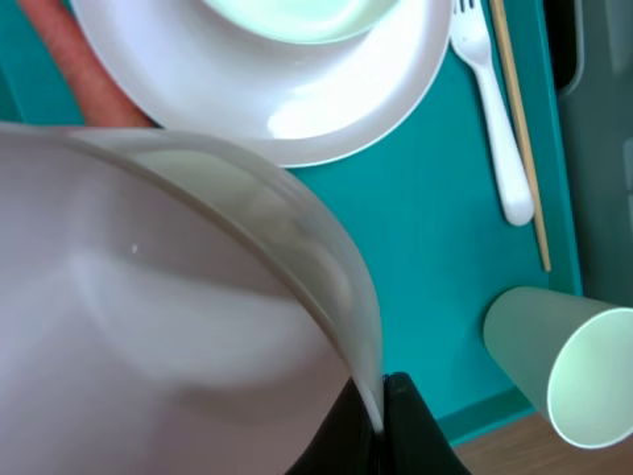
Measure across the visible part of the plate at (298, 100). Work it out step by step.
Actual span ≈ 15.5 cm
Opposite edges: (119, 83), (431, 83)
Apparent span = 431 − 119 = 312 px
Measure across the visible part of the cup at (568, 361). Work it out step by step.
Actual span ≈ 7.0 cm
Opposite edges: (528, 398), (629, 308)
Apparent span = √((629 − 528)² + (398 − 308)²) = 135 px
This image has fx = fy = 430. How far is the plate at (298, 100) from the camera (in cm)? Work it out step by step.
Depth = focal length × actual span ÷ apparent span = 430 × 15.5 ÷ 312 = 21.4 cm
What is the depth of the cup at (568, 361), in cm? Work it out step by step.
Depth = focal length × actual span ÷ apparent span = 430 × 7.0 ÷ 135 = 22.3 cm
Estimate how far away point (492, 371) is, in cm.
30.1
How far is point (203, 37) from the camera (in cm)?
21.7
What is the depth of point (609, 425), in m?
0.231
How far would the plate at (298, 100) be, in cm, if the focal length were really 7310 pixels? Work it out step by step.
Depth = focal length × actual span ÷ apparent span = 7310 × 15.5 ÷ 312 = 363.2 cm
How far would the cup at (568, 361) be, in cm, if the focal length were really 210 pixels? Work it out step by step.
Depth = focal length × actual span ÷ apparent span = 210 × 7.0 ÷ 135 = 10.9 cm
